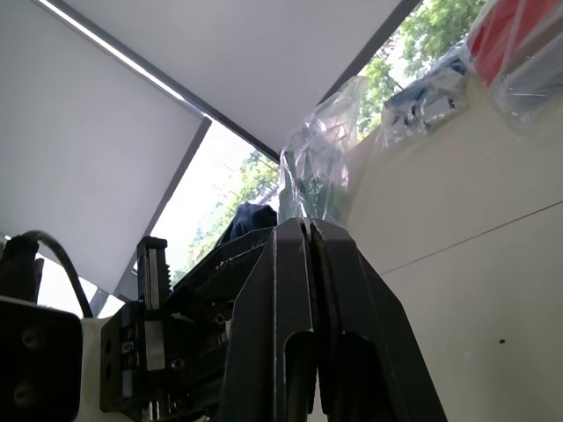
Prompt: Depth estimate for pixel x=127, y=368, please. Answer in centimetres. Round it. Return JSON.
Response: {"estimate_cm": 13}

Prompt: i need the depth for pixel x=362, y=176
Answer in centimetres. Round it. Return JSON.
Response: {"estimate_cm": 54}

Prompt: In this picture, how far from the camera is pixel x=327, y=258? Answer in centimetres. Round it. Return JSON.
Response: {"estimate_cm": 7}

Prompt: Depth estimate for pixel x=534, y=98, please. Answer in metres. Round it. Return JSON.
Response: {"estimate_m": 0.27}

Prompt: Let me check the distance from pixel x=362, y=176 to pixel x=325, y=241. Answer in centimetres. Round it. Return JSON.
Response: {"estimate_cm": 48}

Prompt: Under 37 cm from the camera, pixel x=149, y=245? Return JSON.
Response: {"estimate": true}

